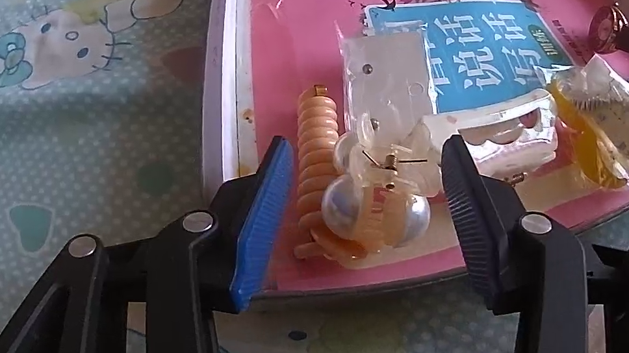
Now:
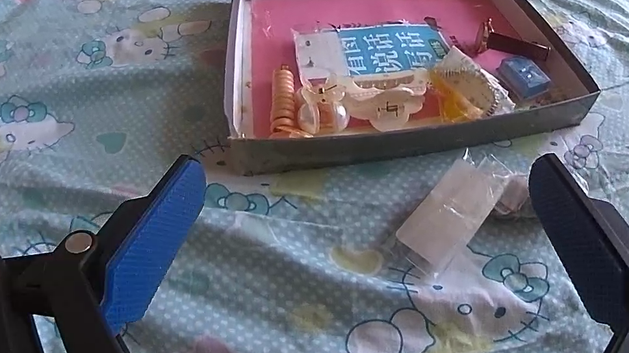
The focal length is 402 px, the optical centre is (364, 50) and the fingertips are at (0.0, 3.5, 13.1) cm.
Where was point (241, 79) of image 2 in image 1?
[235, 105]
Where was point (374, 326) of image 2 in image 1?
out of view
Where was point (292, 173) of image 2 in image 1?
[343, 309]
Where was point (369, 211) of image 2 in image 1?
out of view
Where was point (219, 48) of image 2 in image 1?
[196, 45]
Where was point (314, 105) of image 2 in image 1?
[372, 186]
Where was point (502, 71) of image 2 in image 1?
out of view
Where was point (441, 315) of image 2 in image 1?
out of view
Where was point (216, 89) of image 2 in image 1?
[190, 128]
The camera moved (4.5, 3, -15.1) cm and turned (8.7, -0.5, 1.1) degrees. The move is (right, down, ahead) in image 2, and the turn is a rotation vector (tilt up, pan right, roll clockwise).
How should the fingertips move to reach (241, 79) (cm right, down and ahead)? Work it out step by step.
Match in image 1: (235, 105)
Lens distortion: small
With the camera's turn undone = (235, 105) rotated by (-8.7, 0.5, -1.1) degrees = (236, 171)
Disparity in y = 171 - 79 = 92 px
Pixels from centre = 171 - 50 = 121 px
Depth = (focal length · move down - pixels from centre · move ahead) / disparity = (402 · 3 - 121 · (-15.1)) / 92 = (1206 - (-1827.1)) / 92 = 3033.1 / 92 = 33.0 cm
Right of the camera ≈ -10.4 cm
Down from the camera ≈ 2.4 cm
From the fingertips = (right, down, depth) - fingertips = (-10.4, 2.4, 33.0) - (0.0, 3.5, 13.1) = (-10.4, -1.1, 19.9) cm
Between the fingers? no
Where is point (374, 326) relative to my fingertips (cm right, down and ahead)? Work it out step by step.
Match in image 1: out of view, so can't triangulate
Depth by eye ≈ 19.0 cm
Right of the camera ≈ 0.6 cm
Down from the camera ≈ 15.8 cm
From the fingertips = (right, down, depth) - fingertips = (0.6, 15.8, 19.0) - (0.0, 3.5, 13.1) = (0.6, 12.3, 5.9) cm
Between the fingers? no
